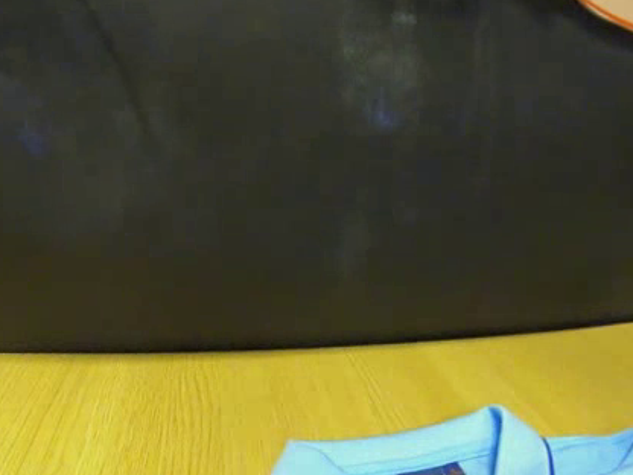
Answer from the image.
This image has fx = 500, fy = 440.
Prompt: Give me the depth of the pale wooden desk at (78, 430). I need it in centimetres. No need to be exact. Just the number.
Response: 24

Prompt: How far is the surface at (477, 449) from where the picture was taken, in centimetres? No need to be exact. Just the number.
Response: 24

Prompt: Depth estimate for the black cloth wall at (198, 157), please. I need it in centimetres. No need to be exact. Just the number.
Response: 29

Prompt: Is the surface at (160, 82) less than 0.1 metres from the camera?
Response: No.

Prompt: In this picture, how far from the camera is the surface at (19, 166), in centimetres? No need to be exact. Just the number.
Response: 26

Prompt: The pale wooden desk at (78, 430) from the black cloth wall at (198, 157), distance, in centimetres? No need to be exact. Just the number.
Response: 20

